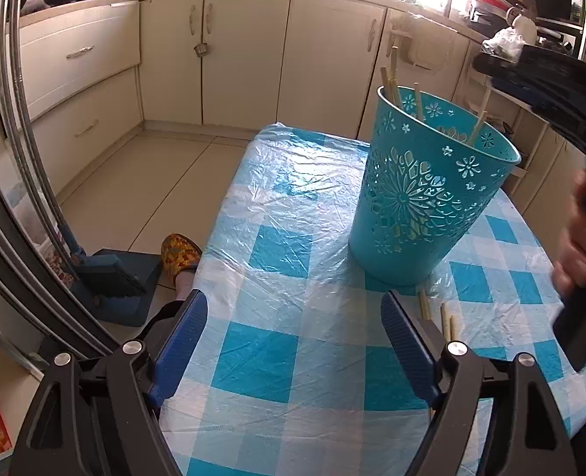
Question: Looking at this photo, what's the depth of pixel (136, 151), in centimeters?
Answer: 109.7

Question: Find the distance between pixel (69, 164) and the camera. (Unit: centimeters)
Answer: 77.2

Question: distance camera pixel (116, 186)
(Unit: centimeters)
Answer: 92.2

Question: Which lies at a shorter distance from the camera: pixel (216, 96) or pixel (405, 9)?
Answer: pixel (405, 9)

Question: What's the 3D distance pixel (136, 151) to pixel (163, 427), in centimeters?
Answer: 129.8

